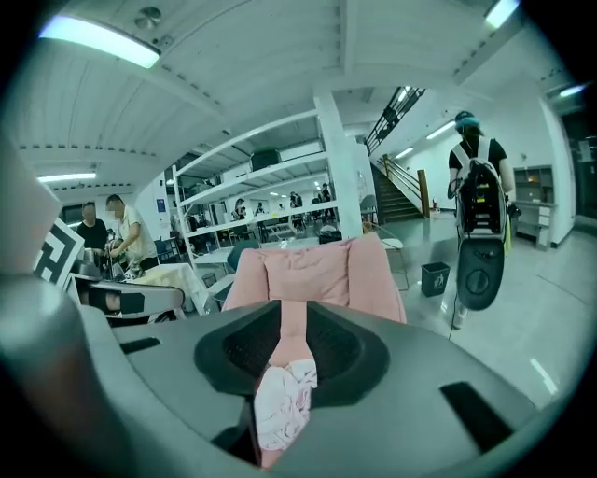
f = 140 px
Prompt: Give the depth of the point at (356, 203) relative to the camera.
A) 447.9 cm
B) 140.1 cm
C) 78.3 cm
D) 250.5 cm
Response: B

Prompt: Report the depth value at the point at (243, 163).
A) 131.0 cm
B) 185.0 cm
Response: B

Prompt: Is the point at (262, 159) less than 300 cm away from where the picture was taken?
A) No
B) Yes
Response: B

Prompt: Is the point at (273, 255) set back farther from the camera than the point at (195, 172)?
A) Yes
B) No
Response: B

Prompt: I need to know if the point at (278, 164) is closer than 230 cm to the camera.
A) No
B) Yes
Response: B

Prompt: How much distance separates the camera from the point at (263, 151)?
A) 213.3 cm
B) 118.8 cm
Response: B

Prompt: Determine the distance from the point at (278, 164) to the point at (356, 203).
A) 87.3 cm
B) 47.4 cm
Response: A

